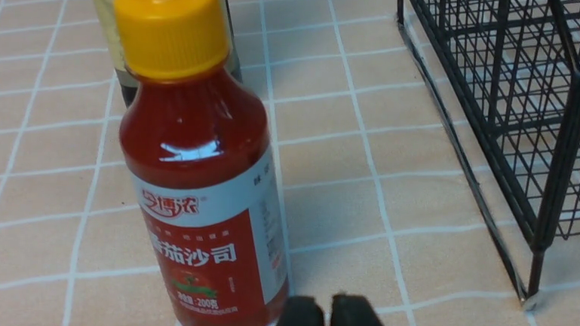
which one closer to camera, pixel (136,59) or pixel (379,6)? Pixel (136,59)
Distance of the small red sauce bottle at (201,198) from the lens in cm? Roughly 21.4 centimeters
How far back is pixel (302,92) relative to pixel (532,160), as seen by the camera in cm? Roughly 6.7 centimeters
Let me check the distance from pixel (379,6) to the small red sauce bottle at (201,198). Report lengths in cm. Roughly 29.2 centimeters
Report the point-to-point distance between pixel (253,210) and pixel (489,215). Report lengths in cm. Roughly 13.6 centimeters
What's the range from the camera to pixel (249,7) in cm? Roughly 47.8 centimeters
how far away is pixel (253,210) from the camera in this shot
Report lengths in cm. Roughly 22.9 centimeters
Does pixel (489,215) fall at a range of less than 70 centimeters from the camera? Yes
